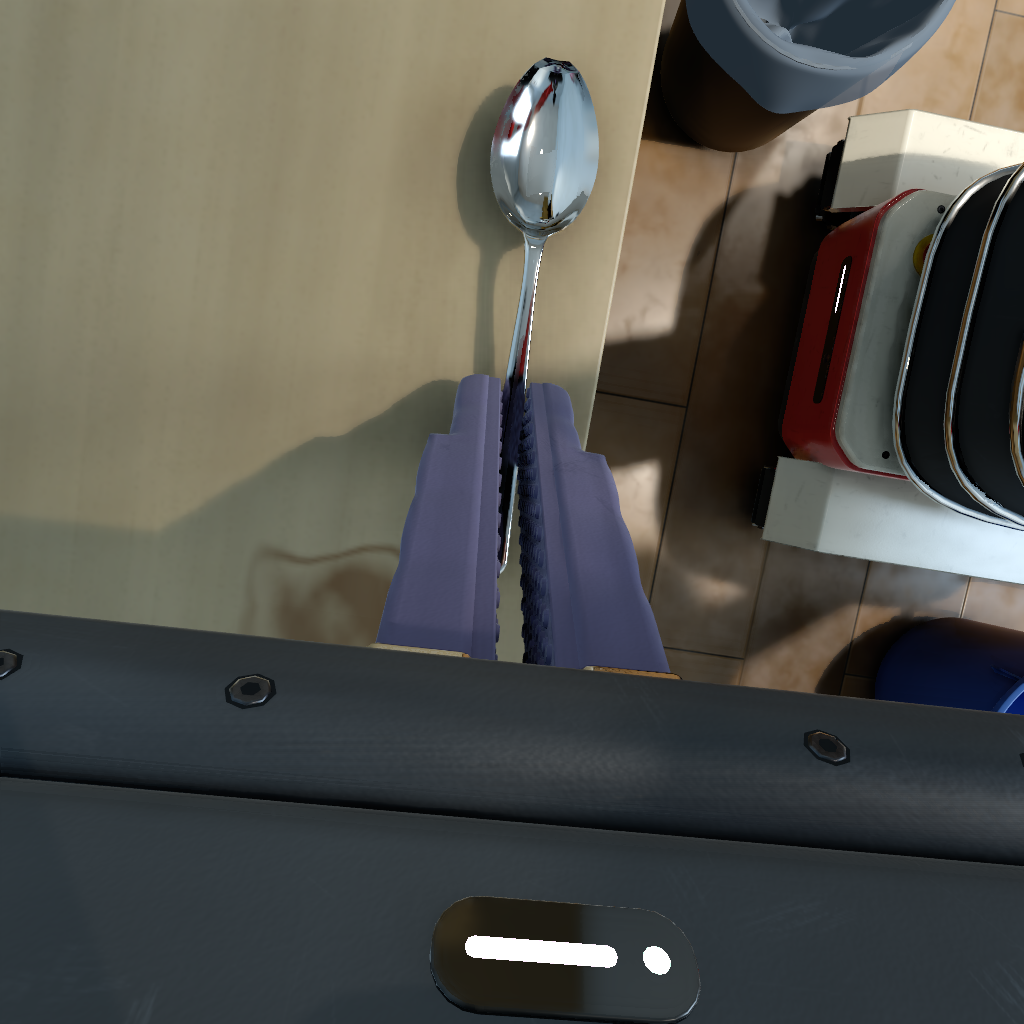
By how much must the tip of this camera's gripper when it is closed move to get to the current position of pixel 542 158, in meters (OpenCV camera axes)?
(0.009, -0.071, -0.006)

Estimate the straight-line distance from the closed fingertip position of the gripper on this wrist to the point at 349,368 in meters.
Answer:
0.050

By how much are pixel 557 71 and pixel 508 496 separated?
0.114 meters

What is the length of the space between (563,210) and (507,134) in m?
0.024

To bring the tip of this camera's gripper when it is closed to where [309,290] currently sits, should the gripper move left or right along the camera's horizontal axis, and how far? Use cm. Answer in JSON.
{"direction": "left", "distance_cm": 5.7}

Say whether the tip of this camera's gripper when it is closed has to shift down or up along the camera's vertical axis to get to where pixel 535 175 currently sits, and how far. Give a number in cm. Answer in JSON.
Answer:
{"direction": "up", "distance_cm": 6.6}

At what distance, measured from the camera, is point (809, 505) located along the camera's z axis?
34.09 inches

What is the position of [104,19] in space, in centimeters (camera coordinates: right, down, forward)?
(-11.0, -13.3, 19.8)

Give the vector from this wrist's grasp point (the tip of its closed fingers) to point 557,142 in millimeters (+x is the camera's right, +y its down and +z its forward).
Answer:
(13, -75, -7)

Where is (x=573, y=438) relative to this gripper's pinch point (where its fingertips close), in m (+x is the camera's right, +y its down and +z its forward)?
(0.015, 0.009, -0.038)

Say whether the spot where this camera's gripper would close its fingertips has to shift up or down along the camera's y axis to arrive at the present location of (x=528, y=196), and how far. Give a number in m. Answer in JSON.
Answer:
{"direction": "up", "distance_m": 0.060}

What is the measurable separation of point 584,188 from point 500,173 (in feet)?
0.075

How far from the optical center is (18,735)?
6.3 centimetres

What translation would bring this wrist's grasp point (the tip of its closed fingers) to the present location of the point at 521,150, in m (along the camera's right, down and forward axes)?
(0.003, -0.072, -0.008)

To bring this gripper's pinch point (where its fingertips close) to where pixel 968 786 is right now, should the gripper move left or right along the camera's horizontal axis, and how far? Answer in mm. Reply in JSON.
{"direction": "right", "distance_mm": 46}

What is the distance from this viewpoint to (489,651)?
99 mm

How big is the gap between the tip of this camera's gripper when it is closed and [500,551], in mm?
38

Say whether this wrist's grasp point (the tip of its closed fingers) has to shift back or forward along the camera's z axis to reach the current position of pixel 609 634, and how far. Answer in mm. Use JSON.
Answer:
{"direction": "back", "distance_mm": 102}

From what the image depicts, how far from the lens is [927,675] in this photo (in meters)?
0.933

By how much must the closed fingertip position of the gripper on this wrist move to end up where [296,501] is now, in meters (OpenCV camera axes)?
(-0.063, 0.023, 0.010)
